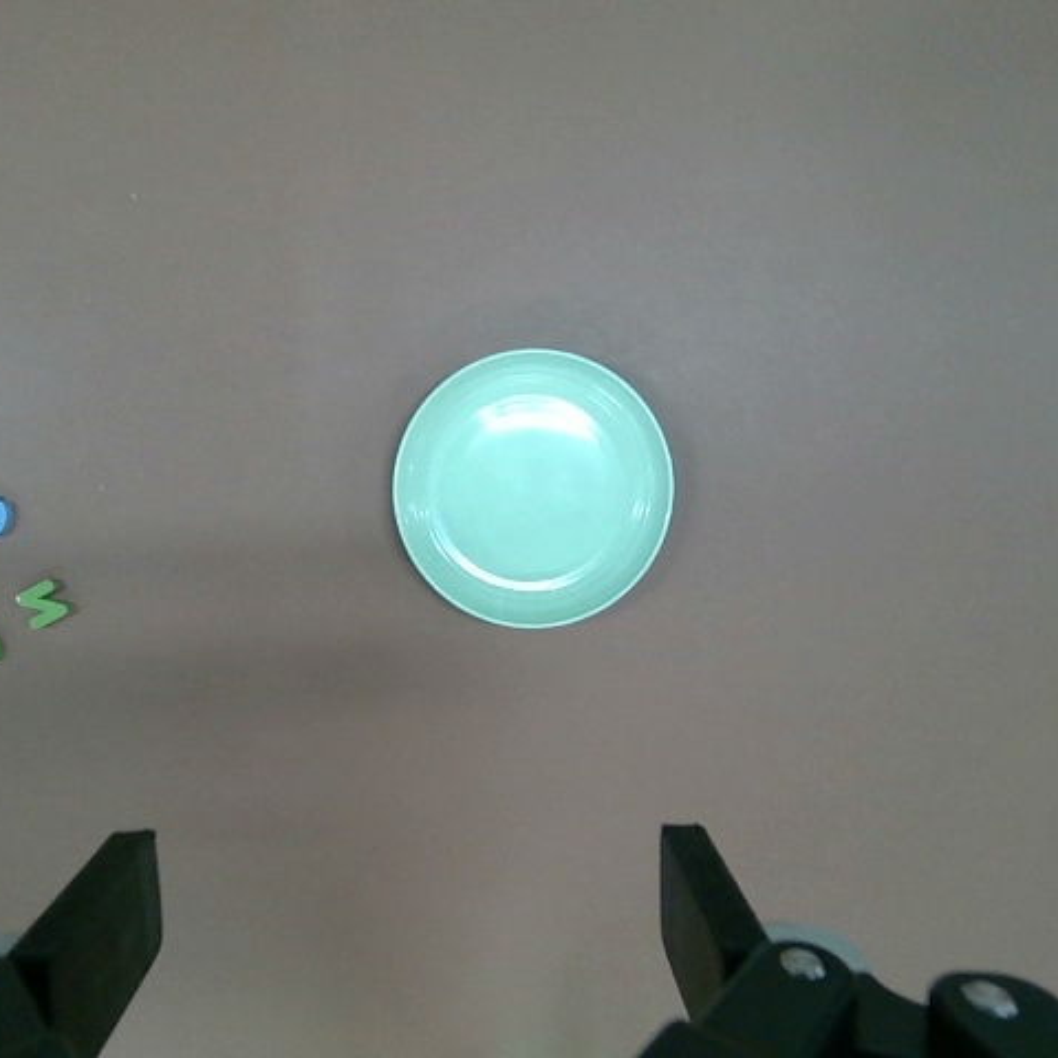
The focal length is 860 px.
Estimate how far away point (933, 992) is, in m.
0.100
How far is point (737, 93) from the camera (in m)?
0.593
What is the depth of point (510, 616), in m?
0.618
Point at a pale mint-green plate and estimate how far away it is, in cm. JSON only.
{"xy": [532, 479], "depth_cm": 62.3}
